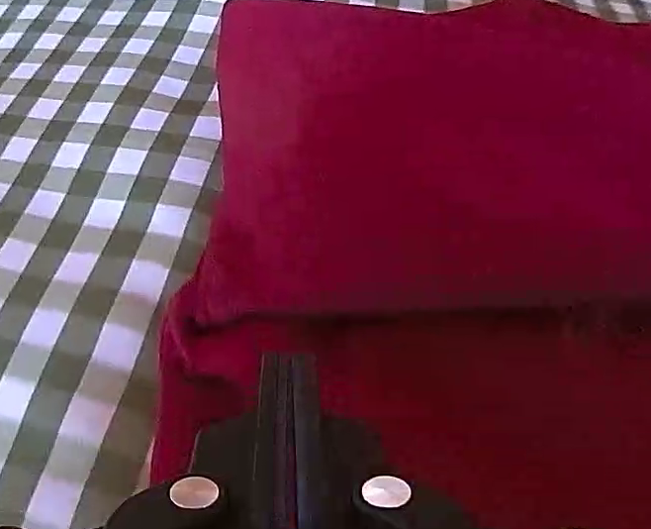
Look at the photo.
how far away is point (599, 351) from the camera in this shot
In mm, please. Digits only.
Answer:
187
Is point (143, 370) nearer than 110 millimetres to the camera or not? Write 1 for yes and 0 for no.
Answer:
0
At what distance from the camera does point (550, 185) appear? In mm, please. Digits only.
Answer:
227
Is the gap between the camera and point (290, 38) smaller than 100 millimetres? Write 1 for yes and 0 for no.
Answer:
0
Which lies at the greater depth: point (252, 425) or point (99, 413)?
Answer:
point (99, 413)
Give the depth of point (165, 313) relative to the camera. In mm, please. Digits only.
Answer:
207
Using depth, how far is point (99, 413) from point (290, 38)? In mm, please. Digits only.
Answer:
188
